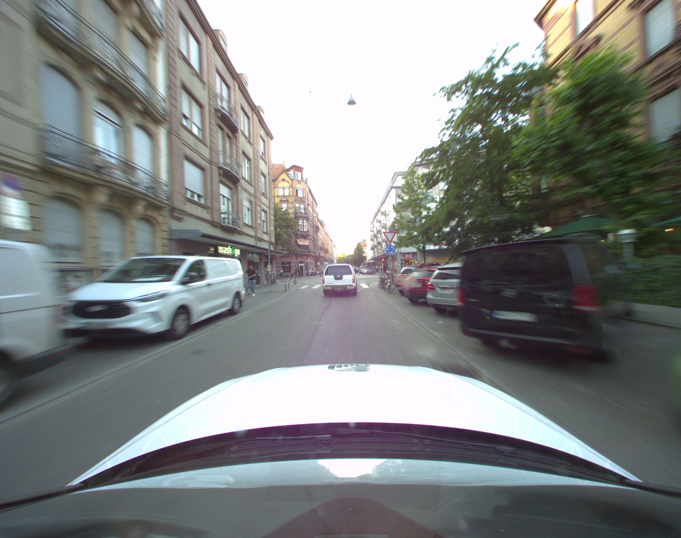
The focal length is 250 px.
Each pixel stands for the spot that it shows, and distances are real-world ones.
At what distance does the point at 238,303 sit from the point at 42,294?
591cm

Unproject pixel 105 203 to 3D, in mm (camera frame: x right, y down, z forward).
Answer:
(-7597, -1995, 8073)

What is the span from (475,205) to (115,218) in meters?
15.2

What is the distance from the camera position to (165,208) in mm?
11024

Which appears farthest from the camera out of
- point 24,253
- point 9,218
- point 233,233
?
point 233,233

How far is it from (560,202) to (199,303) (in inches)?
650

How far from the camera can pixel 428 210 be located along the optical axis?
21.4 metres

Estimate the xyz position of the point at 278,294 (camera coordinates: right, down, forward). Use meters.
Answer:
(-4.07, 1.58, 15.39)

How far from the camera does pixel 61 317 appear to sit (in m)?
3.39

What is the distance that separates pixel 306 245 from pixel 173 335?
44.5m

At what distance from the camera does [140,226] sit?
10.0 m

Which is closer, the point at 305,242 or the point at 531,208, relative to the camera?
the point at 531,208

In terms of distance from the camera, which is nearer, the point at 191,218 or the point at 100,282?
the point at 100,282

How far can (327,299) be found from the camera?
1247cm

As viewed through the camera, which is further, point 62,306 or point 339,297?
point 339,297

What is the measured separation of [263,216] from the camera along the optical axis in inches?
967

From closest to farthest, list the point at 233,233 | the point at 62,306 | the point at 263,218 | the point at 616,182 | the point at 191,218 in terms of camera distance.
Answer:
the point at 62,306
the point at 616,182
the point at 191,218
the point at 233,233
the point at 263,218

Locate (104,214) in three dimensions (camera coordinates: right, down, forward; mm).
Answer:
(-8025, -1748, 8509)

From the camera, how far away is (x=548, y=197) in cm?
1347

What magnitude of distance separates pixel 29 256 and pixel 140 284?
2339 millimetres

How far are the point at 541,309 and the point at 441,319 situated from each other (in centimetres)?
343

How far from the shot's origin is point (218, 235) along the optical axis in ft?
50.8

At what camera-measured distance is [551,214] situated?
49.6ft
